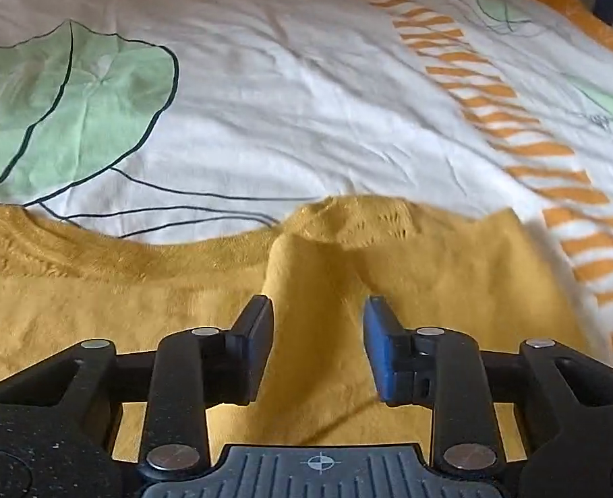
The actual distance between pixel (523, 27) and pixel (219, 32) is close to 49.6 centimeters.
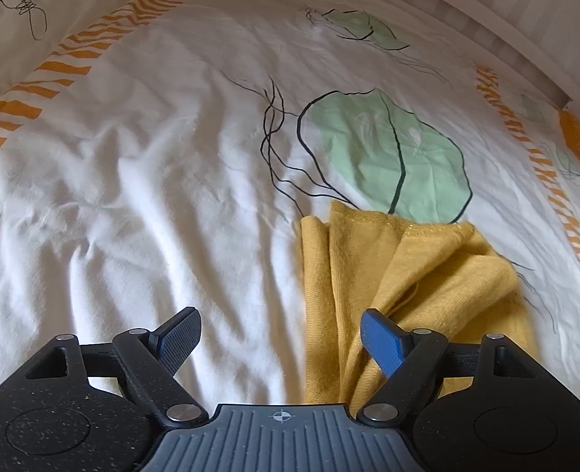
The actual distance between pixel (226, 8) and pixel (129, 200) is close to 51.7 centimeters.
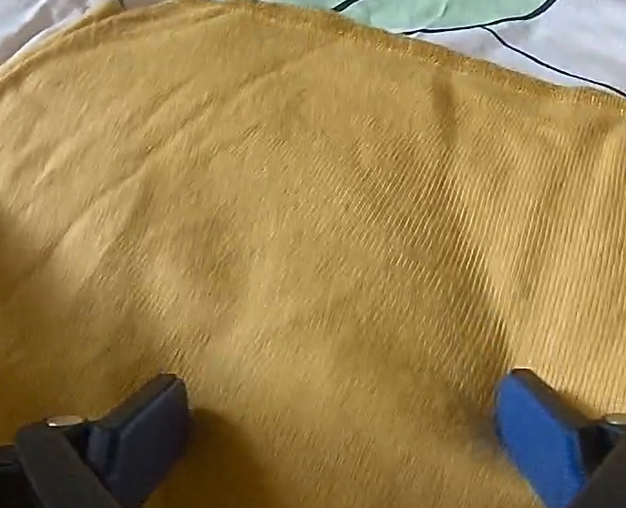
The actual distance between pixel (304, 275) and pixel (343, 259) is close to 1.2 centimeters.
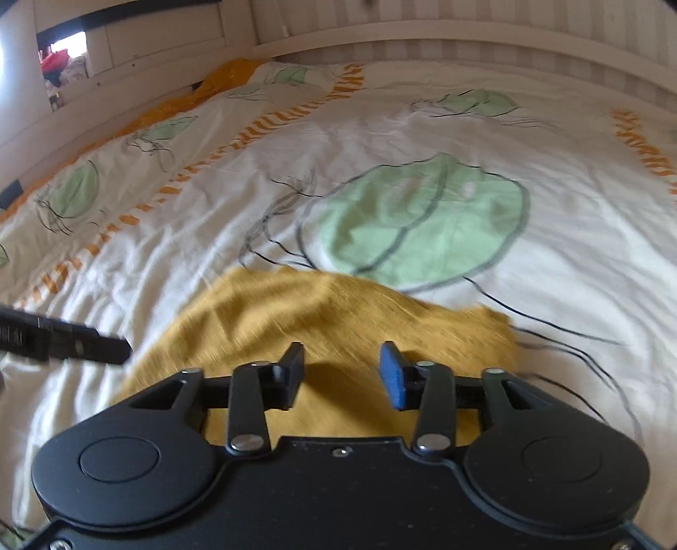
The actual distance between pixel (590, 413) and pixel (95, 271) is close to 49.9 centimeters.
